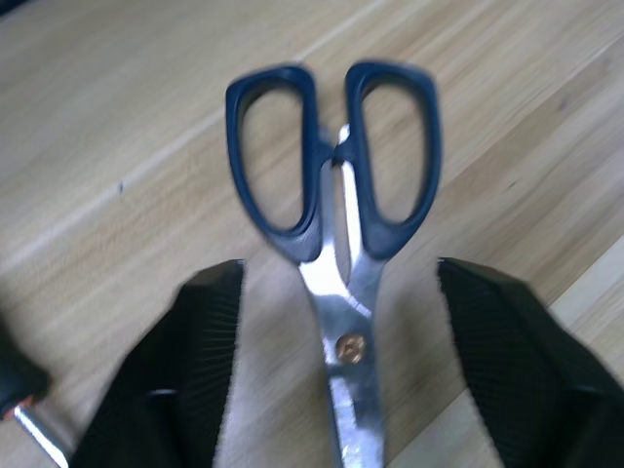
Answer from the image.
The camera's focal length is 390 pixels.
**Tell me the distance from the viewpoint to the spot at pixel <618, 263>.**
14.2 centimetres

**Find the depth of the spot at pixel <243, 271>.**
11.4 centimetres

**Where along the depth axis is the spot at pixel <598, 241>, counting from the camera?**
14.4 centimetres

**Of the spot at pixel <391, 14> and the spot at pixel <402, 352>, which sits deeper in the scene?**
the spot at pixel <391, 14>

